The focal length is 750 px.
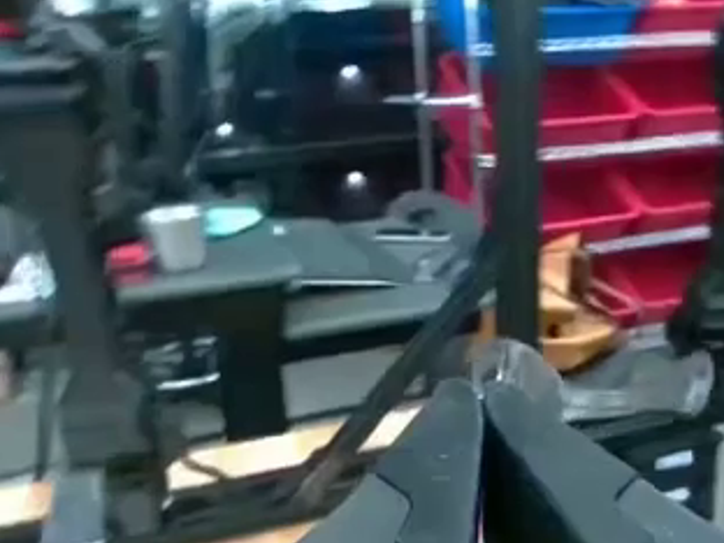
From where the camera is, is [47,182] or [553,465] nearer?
[553,465]

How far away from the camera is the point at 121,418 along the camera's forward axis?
60.2 centimetres

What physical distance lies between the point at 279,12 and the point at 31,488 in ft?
10.15

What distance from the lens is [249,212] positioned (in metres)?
1.25

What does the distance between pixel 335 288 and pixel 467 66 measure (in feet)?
4.49

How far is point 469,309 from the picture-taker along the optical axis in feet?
2.20

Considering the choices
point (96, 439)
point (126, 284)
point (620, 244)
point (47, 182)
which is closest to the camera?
point (47, 182)

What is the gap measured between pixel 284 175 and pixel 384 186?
0.48m

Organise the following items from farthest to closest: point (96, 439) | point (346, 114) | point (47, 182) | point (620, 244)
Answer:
1. point (346, 114)
2. point (620, 244)
3. point (96, 439)
4. point (47, 182)

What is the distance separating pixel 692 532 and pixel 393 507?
0.083 ft

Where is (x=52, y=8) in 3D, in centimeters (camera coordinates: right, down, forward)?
(-20.3, -17.3, 49.9)

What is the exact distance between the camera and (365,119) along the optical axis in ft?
11.85

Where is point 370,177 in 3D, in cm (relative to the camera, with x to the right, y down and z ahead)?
(4.2, -45.3, 364.9)

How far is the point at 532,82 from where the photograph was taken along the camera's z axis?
629 millimetres

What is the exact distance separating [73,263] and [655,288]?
229.0 centimetres

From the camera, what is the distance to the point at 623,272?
246.6cm

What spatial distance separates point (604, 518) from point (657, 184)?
2642mm

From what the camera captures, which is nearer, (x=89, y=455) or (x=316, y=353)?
(x=89, y=455)

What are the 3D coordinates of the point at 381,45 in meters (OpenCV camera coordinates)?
(0.096, -1.065, 3.556)

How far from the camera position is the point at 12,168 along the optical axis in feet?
1.72

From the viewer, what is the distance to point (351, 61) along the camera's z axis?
3.56m

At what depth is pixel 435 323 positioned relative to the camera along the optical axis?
67.0 centimetres
